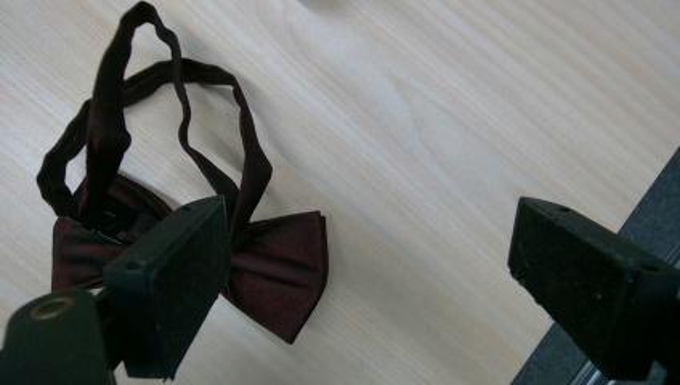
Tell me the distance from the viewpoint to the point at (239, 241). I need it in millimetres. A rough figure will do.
Approx. 158 mm
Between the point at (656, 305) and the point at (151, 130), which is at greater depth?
The point at (151, 130)
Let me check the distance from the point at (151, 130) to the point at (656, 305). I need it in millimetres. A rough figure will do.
Approx. 194 mm
